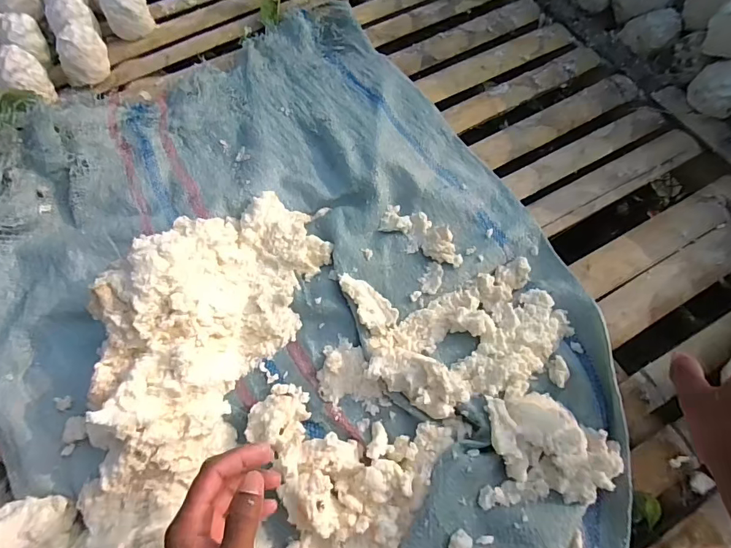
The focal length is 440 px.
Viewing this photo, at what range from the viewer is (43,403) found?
476 millimetres

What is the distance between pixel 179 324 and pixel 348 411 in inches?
7.96

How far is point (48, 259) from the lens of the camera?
0.52m

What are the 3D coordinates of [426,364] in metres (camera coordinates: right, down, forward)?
(0.062, 0.091, 0.451)

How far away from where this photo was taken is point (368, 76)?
2.100 ft

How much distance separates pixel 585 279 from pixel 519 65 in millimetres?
352

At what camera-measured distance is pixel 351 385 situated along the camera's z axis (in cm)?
48.6

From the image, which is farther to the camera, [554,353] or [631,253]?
[631,253]

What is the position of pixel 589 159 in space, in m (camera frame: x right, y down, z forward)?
(0.308, -0.158, 0.595)

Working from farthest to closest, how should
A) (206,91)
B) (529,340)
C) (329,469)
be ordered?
(206,91)
(529,340)
(329,469)

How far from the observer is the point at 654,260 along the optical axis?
53.4cm

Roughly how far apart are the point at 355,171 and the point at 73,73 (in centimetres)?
46.2

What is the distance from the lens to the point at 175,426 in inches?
17.20

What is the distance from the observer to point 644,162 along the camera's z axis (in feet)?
1.92

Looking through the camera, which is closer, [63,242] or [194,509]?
[194,509]

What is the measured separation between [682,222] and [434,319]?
13.53 inches

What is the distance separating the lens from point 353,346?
1.645 feet

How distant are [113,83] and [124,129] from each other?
15.4cm

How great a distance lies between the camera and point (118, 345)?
44.9cm

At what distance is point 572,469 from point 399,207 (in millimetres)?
342

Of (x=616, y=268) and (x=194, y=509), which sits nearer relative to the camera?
(x=194, y=509)

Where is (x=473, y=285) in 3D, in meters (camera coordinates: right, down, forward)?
(0.130, 0.013, 0.529)

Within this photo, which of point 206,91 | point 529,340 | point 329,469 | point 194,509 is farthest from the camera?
point 206,91
